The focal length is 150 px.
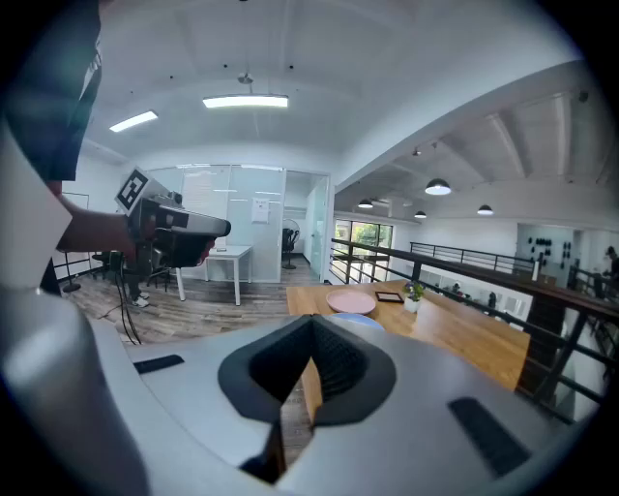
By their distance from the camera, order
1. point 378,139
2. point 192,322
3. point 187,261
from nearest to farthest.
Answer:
point 187,261 → point 192,322 → point 378,139

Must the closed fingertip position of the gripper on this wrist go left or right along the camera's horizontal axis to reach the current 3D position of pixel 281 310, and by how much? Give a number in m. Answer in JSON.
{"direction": "left", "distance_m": 0.414}

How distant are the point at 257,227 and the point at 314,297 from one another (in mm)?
2332

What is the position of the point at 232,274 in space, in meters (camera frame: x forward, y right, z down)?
(2.753, -1.615, 0.581)

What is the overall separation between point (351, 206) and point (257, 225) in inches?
160.64

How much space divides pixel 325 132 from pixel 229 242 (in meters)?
3.080

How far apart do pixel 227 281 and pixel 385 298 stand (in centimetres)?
294.6

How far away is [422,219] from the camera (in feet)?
19.670

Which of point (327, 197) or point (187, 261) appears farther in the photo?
point (327, 197)

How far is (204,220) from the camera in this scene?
0.545 feet

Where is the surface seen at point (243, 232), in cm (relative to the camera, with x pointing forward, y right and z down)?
(269.9, -133.6, -25.7)

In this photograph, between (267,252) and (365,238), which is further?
(365,238)

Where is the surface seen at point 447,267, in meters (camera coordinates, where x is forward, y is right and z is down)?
(0.852, 1.006, 0.161)

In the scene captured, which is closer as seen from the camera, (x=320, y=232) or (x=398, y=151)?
(x=398, y=151)

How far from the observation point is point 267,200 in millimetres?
2719

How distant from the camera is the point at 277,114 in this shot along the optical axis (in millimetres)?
2365

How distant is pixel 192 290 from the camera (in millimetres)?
2125

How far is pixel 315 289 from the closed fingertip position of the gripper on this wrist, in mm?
828

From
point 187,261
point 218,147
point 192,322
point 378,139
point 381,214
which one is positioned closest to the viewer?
point 187,261

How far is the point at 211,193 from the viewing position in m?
2.444

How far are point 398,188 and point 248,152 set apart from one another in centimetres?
566.9

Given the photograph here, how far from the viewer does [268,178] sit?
2662 mm

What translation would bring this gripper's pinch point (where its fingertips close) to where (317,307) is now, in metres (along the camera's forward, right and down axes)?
(0.580, 0.036, 0.248)

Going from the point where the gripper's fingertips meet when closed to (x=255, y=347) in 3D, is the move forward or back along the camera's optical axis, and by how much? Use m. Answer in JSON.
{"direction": "back", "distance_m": 0.042}

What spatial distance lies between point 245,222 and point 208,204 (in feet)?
2.727

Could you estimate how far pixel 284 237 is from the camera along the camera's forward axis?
14.963 ft

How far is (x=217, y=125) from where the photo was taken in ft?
7.264
